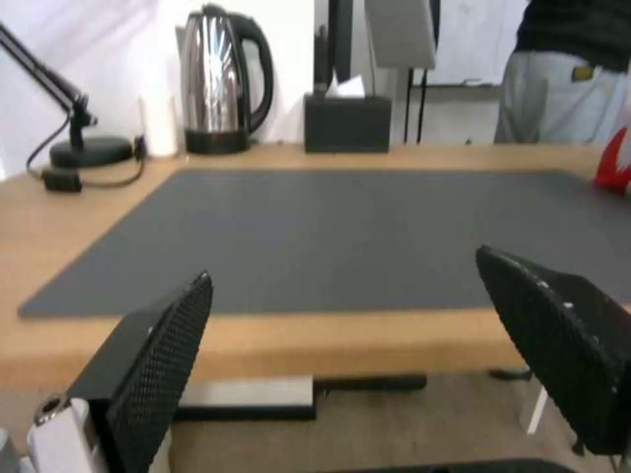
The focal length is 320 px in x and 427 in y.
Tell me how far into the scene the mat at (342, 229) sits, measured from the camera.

39.0 centimeters, roughly.

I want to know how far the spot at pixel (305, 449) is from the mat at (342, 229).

83.5 centimeters or so.

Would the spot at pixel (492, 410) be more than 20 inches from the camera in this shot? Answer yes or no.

Yes

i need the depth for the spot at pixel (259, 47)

Maybe 72.3 centimeters.

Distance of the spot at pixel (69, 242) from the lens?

Depth: 35.7 centimeters.

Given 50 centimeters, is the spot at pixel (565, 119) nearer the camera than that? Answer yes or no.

No

